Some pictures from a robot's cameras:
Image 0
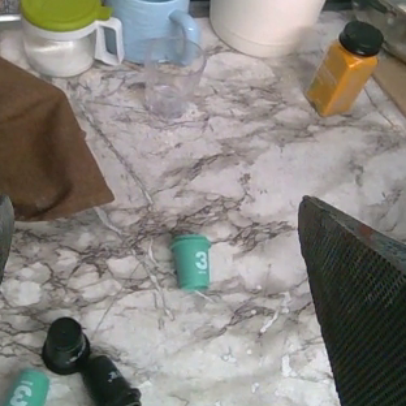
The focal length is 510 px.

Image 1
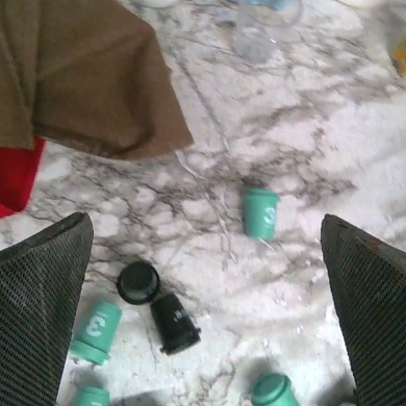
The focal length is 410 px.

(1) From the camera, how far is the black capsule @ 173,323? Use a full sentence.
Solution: The distance between the lens and the black capsule @ 173,323 is 13 inches.
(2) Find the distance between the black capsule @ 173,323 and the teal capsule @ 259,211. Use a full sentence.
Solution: The vector from the black capsule @ 173,323 to the teal capsule @ 259,211 has a length of 5 inches.
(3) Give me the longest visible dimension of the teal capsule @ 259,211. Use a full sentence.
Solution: The actual length of the teal capsule @ 259,211 is close to 2 inches.
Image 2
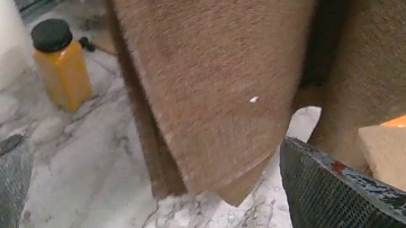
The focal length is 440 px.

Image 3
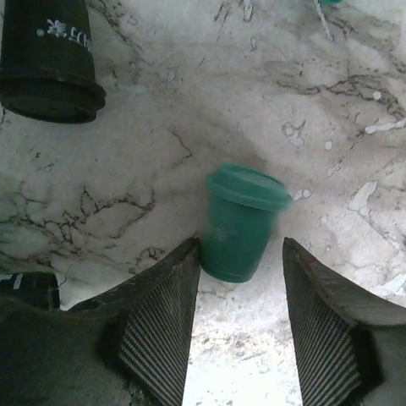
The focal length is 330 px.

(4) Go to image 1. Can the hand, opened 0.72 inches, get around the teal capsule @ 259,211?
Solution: no
